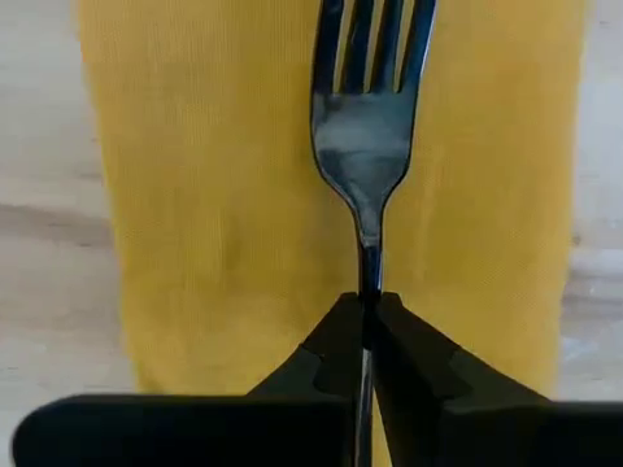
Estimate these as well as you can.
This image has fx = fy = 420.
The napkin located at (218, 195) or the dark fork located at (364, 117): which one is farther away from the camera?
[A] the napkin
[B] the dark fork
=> A
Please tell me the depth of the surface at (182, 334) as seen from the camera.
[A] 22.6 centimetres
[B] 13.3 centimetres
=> B
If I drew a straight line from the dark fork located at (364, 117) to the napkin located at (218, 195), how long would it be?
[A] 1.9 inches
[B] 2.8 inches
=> A
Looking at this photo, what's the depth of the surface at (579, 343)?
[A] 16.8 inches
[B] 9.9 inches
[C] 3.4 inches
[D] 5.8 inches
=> D
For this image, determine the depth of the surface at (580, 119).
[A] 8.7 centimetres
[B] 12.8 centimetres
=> B
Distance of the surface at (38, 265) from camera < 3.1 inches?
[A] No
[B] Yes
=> A
